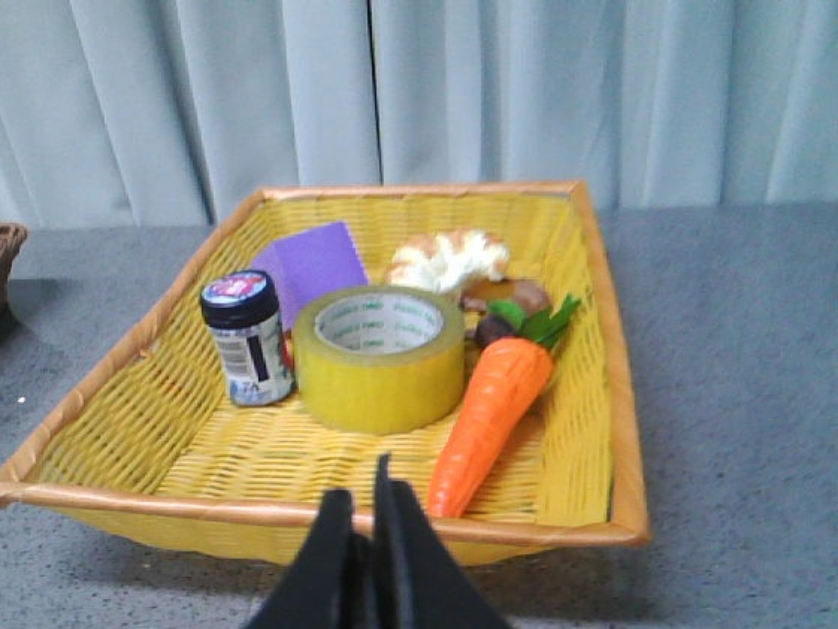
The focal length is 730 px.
The yellow basket at (145, 454): left or right of the hand? Answer: left
How far does the toy carrot at (514, 366) lie from the point of view of this shot in centimetres? Answer: 41.4
which way to nudge the arm for the toy carrot at (514, 366), left or right Answer: right
Does the TCP fall short of the yellow basket at (145, 454) after 20 centimetres along its heading? (yes/no) Answer: yes
